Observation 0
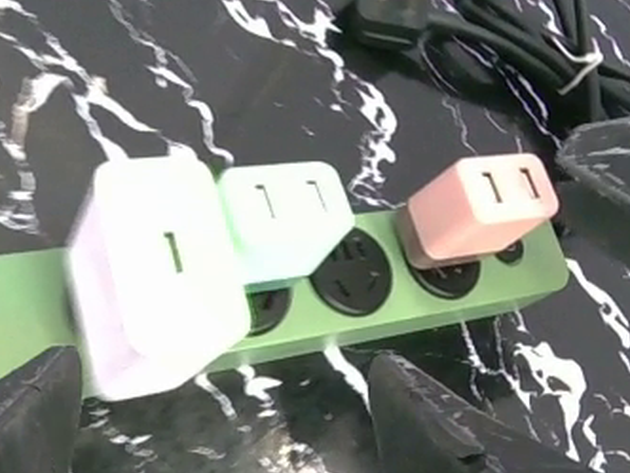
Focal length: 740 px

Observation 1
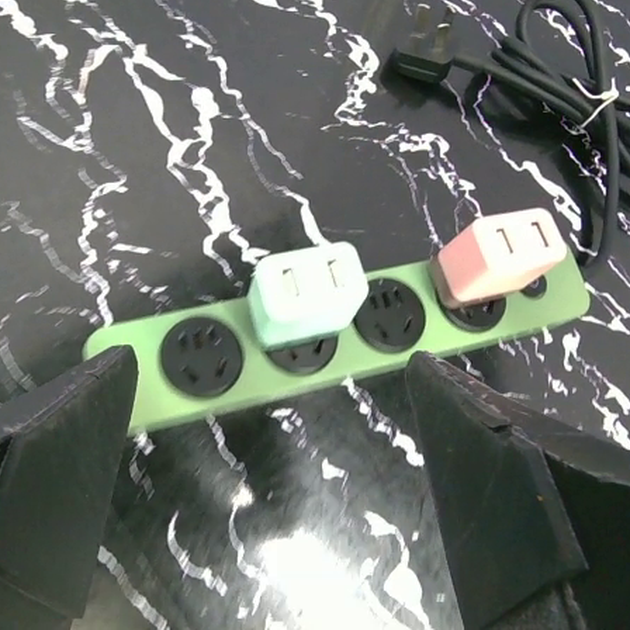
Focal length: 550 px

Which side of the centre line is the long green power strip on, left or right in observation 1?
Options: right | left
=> left
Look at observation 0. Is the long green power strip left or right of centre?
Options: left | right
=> left
